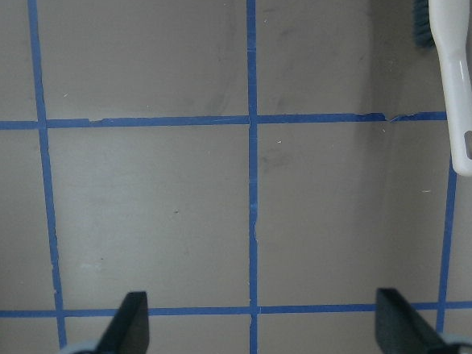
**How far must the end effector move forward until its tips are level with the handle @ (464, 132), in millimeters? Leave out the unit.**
204

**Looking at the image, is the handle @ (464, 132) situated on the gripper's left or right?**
right

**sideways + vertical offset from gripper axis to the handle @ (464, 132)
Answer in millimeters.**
211 to the right, then 69 up

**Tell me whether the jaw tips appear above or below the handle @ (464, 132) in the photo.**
below

